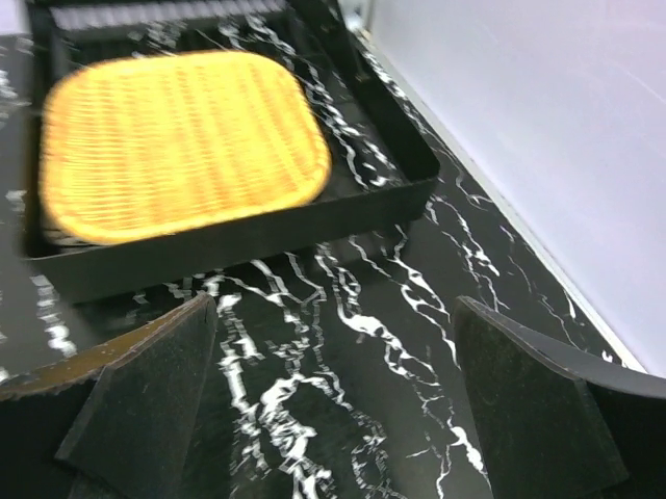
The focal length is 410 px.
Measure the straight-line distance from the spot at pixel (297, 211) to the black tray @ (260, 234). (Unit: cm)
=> 3.0 centimeters
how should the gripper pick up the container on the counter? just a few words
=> pinch one of its side walls
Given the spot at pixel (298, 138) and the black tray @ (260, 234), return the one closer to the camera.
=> the black tray @ (260, 234)
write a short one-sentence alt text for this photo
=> a black tray with a flat yellow ribbed piece in it sits on a black and white marbled surface in front of a gripper.
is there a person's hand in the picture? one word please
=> no
